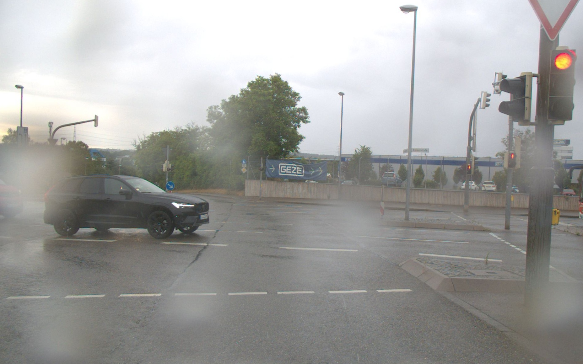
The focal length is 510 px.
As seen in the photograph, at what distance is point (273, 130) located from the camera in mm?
47877

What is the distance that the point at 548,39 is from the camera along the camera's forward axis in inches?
246

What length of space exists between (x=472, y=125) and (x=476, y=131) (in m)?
0.48

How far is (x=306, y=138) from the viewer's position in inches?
1928

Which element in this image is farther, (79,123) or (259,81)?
(259,81)

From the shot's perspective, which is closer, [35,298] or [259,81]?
[35,298]

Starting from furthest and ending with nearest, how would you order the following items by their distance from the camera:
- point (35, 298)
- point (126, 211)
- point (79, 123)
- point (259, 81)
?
point (259, 81)
point (79, 123)
point (126, 211)
point (35, 298)

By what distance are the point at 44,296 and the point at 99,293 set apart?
665mm

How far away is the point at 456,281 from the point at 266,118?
133 ft

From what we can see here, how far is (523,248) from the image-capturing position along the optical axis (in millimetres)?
12618

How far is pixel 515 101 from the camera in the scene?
6.28m

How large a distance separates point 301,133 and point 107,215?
36.0 metres

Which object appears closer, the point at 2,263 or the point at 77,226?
the point at 2,263

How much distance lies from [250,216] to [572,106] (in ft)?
56.5

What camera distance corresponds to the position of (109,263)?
9360 mm

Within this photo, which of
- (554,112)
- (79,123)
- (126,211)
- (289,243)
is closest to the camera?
(554,112)

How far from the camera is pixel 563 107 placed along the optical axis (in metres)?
6.03

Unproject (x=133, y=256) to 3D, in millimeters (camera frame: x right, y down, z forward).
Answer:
(-3211, 1432, 10349)

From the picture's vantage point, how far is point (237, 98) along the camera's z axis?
49.4 m

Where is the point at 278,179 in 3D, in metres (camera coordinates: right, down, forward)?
(-1.29, -0.26, 49.40)

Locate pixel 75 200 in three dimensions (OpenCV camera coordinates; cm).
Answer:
(-599, 50, 1415)

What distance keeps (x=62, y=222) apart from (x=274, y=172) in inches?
1220

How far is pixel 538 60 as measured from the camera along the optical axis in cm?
635
